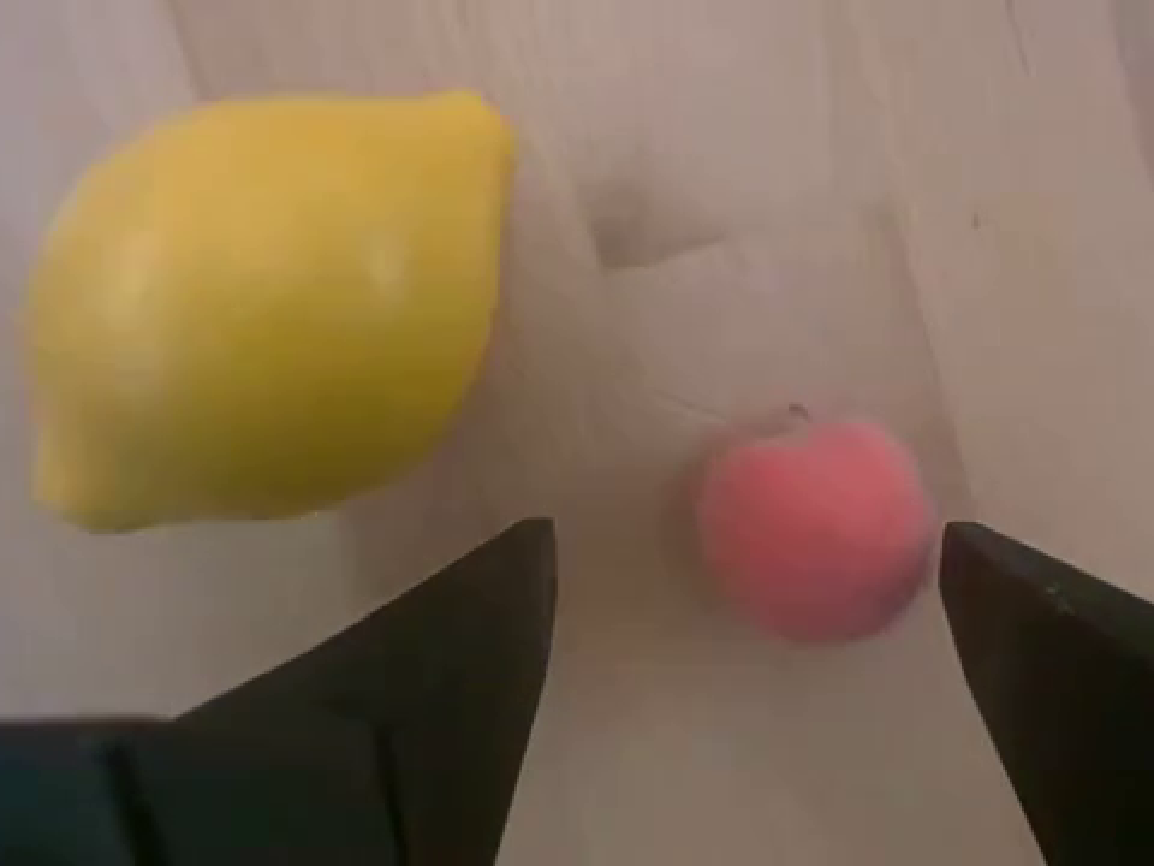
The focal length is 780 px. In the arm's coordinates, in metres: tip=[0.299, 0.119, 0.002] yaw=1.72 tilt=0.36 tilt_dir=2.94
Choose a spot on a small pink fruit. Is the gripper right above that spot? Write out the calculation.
Small pink fruit: at (811, 530)
Spot straight below the gripper: (762, 557)
Error right in the picture ≈ 0.006 m
Error up in the picture ≈ 0.003 m
Picture right, in the arm's axes = (cos(yaw), sin(yaw)) = (cos(1.72), sin(1.72)) = (-0.149, 0.989)
Picture up, in the arm's axes = (-sin(yaw), cos(yaw)) = (-0.989, -0.149)
Move = error right * picture right + error up * picture up = 0.006 * (-0.149, 0.989) + 0.003 * (-0.989, -0.149) = (-0.004, 0.005) m
Target = tip + move = (0.299, 0.119) + (-0.004, 0.005) = (0.295, 0.124) m
Distance to move = sqrt((-0.004)^2 + 0.005^2) = 0.006 m
Lined up (within 0.02 m)? 0.006 < 0.02, so yes
